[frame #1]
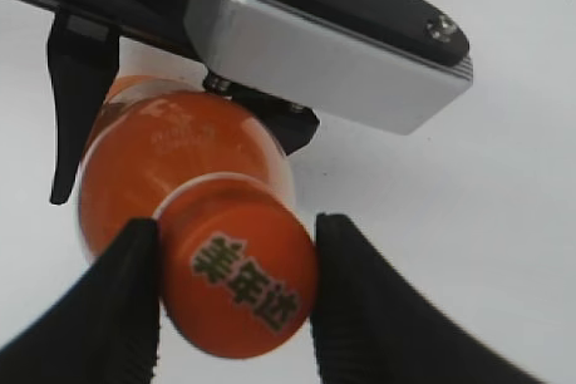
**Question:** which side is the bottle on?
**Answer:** Left

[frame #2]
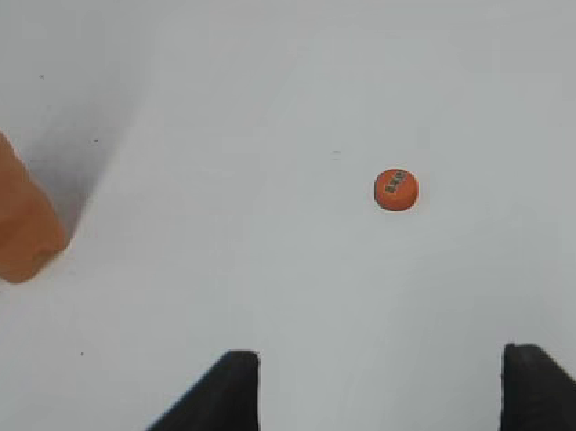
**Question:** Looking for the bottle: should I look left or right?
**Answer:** Left

